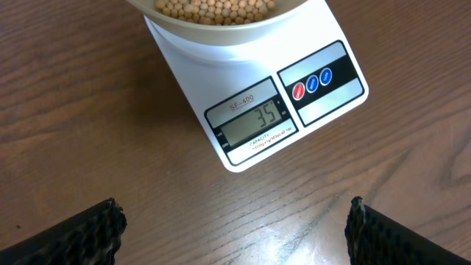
The gripper's remaining advance to be level with the scale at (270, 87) is 139 mm.
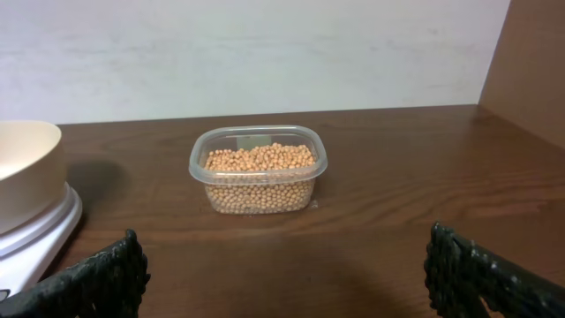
The gripper's remaining advance to be level with the bowl at (38, 132) is 243 mm.
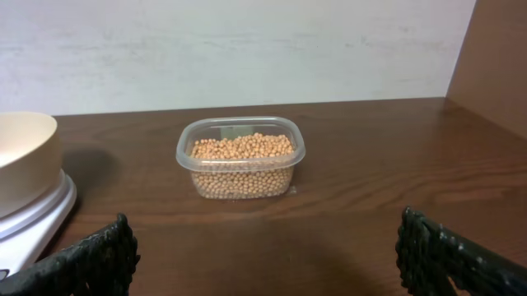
The gripper's remaining advance to be level with the scale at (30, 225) is 148 mm.
